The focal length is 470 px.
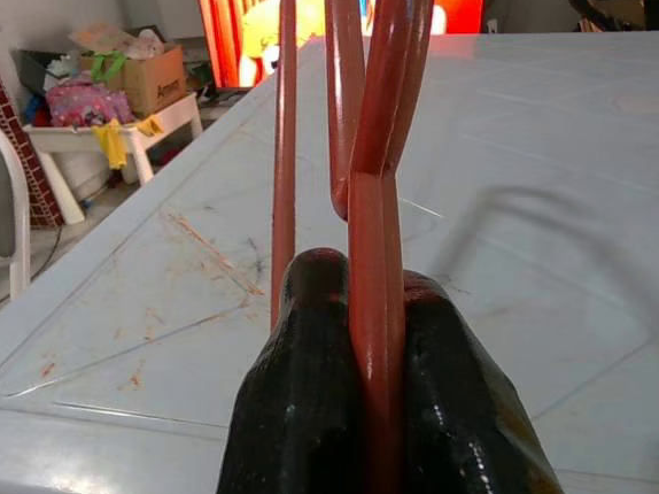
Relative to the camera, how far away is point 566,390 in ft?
0.516

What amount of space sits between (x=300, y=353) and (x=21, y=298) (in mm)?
222

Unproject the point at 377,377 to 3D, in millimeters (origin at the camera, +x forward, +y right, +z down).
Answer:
(64, 7, 18)

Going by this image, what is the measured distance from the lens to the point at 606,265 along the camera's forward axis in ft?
0.700

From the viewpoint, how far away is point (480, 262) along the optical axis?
0.728ft

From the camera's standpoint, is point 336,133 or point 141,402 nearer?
point 336,133

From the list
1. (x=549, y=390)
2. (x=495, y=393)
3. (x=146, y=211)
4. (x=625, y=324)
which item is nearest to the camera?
(x=495, y=393)

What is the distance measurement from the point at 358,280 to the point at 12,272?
2.192 feet

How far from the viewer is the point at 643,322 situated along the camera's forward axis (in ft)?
0.597

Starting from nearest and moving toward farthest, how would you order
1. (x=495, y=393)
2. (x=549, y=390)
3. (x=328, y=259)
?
(x=495, y=393) → (x=328, y=259) → (x=549, y=390)

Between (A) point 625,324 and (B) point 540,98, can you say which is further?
(B) point 540,98

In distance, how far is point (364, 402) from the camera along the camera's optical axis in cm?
6.3

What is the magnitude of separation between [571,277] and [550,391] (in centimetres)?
7.1

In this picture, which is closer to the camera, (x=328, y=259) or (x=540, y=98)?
(x=328, y=259)

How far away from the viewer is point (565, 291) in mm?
201

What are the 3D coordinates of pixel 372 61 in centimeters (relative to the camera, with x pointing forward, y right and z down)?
(7.2, 0.7, -2.9)

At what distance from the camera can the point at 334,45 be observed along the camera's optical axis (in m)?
0.111

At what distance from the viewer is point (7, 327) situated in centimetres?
20.8

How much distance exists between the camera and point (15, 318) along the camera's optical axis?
8.38 inches

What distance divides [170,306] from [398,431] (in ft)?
0.561

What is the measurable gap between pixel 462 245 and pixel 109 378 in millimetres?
171

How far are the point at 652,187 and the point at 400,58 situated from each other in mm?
277

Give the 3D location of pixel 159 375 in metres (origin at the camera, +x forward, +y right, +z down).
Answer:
(0.177, -0.066, 0.050)
